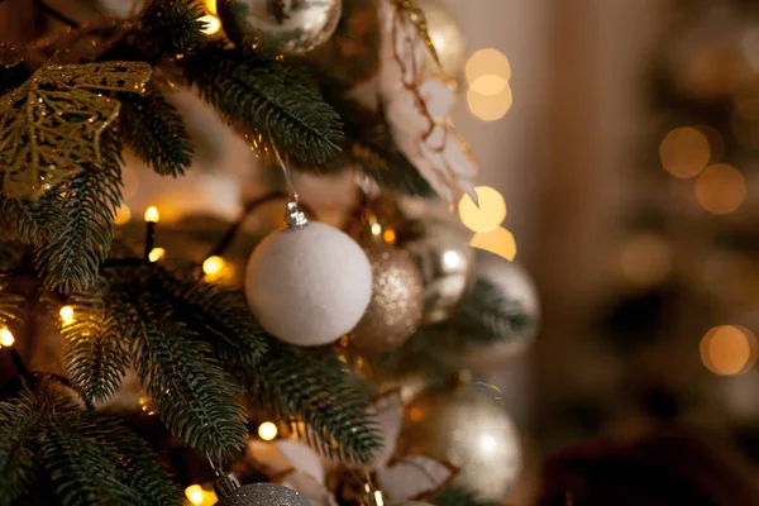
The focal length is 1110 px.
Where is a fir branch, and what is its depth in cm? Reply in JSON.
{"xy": [186, 383], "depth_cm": 49.5}
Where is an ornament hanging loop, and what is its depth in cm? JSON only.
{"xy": [292, 203], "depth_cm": 54.7}
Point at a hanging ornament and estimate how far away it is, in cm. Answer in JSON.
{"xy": [308, 282], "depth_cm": 52.1}
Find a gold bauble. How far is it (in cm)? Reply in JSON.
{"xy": [466, 438], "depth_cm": 65.5}
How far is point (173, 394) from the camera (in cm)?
49.4
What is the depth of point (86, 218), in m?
0.487
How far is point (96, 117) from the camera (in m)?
0.468
